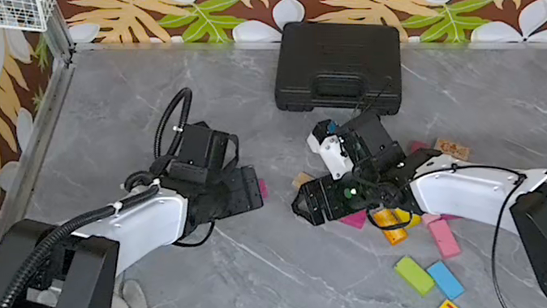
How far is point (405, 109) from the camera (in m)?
1.131
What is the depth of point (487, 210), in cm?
62.5
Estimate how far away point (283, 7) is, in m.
1.198
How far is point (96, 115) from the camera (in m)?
1.120
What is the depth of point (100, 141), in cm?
108.6
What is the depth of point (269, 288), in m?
0.910
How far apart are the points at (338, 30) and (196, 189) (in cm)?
58.1
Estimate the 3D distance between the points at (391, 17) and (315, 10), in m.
0.158
